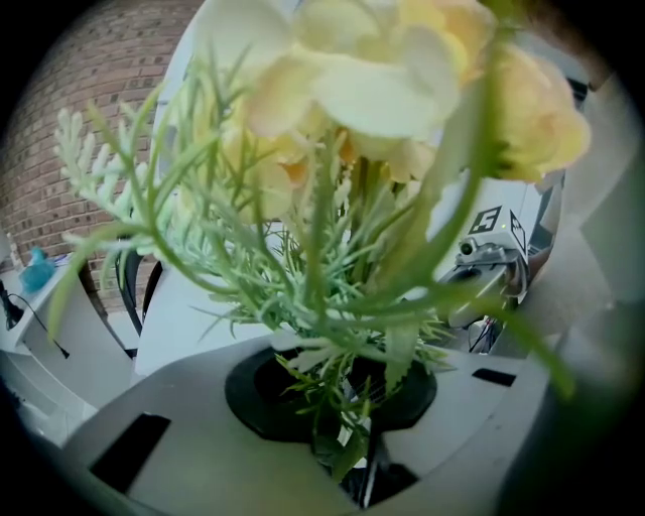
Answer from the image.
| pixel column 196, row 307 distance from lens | 27.0 cm |
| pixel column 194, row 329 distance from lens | 23.4 cm |
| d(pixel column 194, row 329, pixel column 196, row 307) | 5.3 cm |
